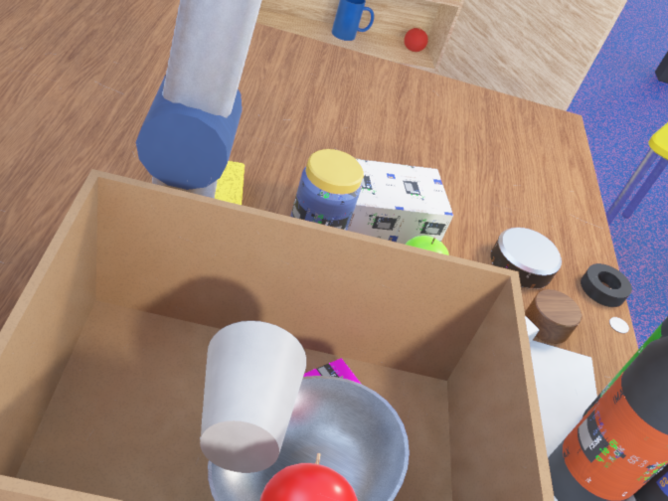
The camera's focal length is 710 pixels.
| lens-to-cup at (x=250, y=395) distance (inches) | 21.1 |
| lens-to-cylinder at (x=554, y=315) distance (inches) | 33.1 |
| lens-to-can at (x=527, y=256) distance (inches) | 35.7 |
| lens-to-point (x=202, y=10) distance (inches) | 21.8 |
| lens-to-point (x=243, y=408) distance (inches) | 20.7 |
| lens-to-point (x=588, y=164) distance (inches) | 46.4 |
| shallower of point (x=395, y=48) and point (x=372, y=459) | point (x=372, y=459) |
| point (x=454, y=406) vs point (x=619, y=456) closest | point (x=619, y=456) |
